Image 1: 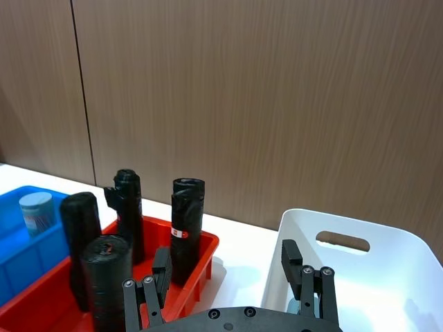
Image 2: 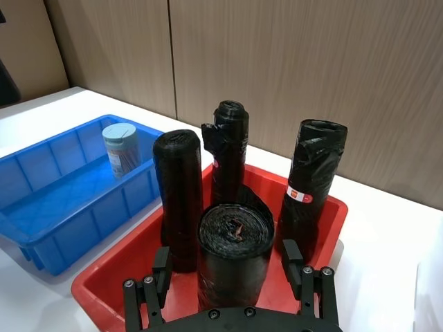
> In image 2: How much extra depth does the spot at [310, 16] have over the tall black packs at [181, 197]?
5.4 inches
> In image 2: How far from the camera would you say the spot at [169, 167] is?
9.0 inches
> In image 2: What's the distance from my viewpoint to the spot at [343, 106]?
16.5 inches
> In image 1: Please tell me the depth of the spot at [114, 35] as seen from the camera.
21.5 inches
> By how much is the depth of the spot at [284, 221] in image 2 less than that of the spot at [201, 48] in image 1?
7.5 inches
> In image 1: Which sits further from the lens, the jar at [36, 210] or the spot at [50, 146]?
the spot at [50, 146]
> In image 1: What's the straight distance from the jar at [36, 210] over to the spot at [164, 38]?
15.1 inches
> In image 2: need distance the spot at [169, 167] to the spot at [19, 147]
17.6 inches
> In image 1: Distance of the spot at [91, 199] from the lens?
12.9 inches
